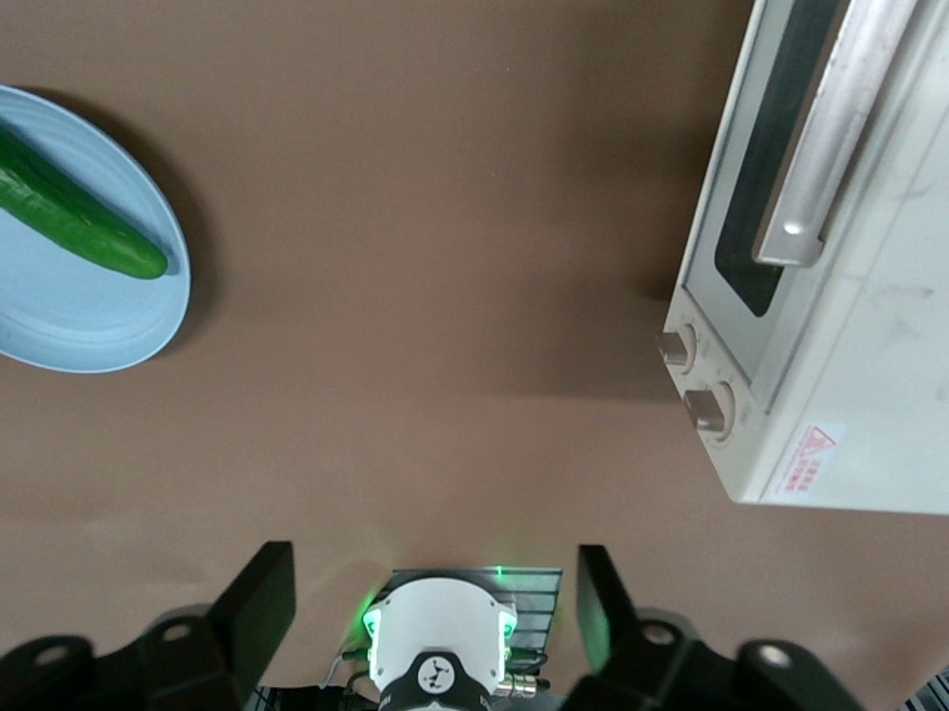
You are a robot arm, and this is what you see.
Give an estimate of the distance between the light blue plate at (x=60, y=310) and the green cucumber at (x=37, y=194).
About 0.122 m.
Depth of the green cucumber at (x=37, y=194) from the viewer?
About 0.390 m.
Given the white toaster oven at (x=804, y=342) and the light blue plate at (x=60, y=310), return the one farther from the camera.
The light blue plate.
